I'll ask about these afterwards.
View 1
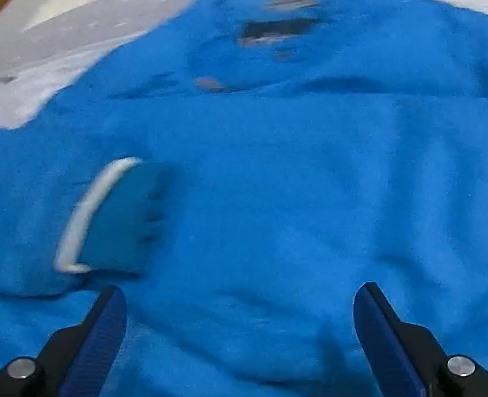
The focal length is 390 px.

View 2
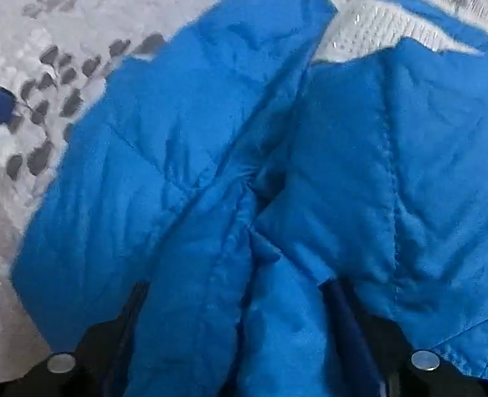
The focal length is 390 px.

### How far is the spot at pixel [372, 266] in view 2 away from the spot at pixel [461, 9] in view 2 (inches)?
Around 8.3 in

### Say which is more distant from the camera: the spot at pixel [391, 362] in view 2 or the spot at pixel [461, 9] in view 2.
The spot at pixel [461, 9] in view 2

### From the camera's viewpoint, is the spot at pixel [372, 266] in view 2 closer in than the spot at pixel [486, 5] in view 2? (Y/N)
Y

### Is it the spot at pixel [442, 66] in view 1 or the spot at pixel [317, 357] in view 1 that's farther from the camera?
The spot at pixel [442, 66] in view 1

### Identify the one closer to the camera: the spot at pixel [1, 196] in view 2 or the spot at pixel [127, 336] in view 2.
The spot at pixel [127, 336] in view 2

